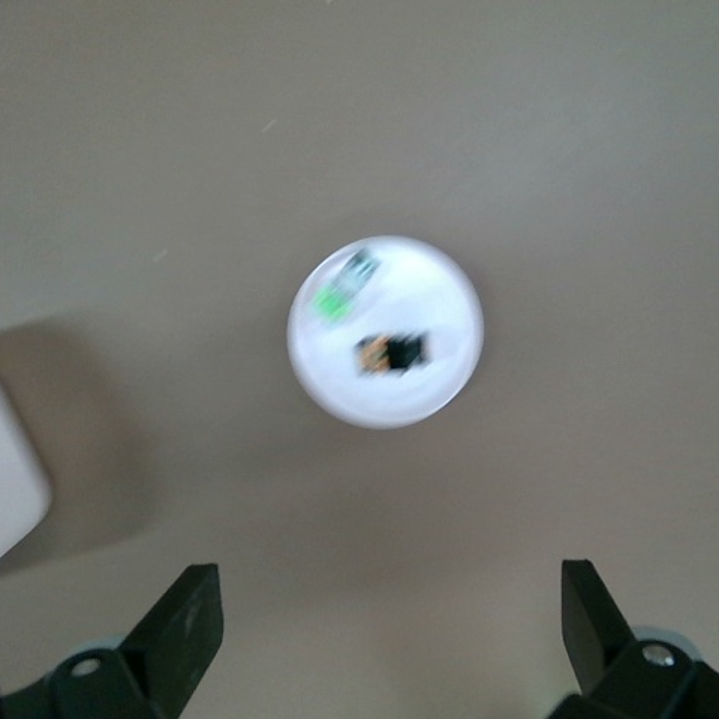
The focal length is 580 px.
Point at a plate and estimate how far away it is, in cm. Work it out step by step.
Pixel: (435, 300)
Edges: (316, 401), (455, 263)
Size in the image = √((455 − 316)² + (401 − 263)²) = 196 px
True size ≈ 20.2 cm
Distance from the camera = focal length × true size ÷ size in the image = 580 × 20.2 ÷ 196 = 59.8 cm
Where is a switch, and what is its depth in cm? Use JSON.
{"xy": [394, 349], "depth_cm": 58.2}
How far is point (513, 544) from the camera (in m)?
0.63
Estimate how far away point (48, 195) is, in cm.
56.6
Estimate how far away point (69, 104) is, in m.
0.55
